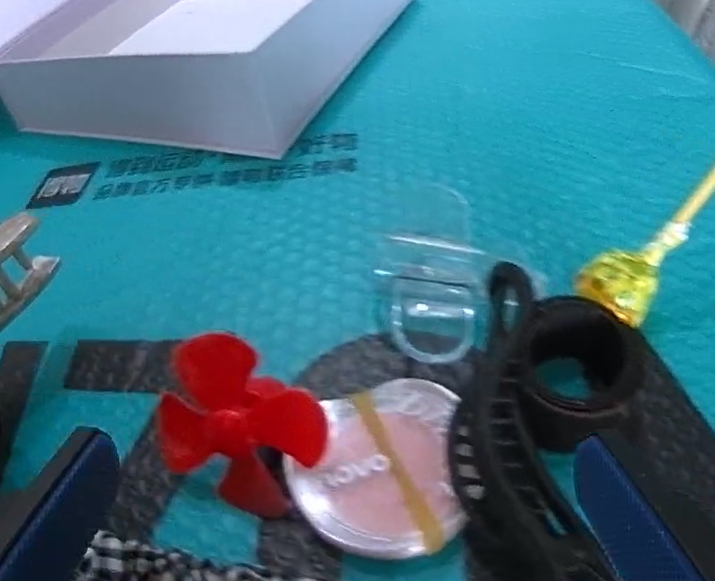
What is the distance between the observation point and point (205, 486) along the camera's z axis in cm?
15.6

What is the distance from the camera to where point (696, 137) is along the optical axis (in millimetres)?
234

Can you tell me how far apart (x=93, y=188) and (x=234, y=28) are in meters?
0.185

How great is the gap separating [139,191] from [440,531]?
212 millimetres

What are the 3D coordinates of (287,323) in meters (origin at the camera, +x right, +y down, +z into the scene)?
(-0.025, 0.012, 0.194)

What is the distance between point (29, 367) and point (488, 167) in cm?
21.2

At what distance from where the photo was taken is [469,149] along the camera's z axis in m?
0.247

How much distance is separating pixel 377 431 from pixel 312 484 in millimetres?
23

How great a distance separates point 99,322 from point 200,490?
0.087 meters

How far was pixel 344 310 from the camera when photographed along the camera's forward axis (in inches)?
7.69

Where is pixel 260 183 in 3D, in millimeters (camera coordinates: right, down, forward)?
(-44, -49, 249)

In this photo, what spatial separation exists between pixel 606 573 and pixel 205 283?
0.561ft

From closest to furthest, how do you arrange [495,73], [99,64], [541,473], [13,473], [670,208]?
1. [541,473]
2. [13,473]
3. [670,208]
4. [99,64]
5. [495,73]

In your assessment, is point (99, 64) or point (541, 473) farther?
point (99, 64)

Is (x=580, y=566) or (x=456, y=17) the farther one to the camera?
(x=456, y=17)

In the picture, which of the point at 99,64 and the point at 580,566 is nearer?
the point at 580,566

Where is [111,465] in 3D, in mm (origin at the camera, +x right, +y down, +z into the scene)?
(-50, 36, 103)

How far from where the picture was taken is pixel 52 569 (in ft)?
0.247

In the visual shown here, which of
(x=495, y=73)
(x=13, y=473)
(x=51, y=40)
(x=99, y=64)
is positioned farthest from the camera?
(x=51, y=40)

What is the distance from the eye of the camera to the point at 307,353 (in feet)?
0.606

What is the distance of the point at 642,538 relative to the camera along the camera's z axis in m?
0.077

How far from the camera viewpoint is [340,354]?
0.601ft

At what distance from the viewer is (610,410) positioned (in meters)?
0.131
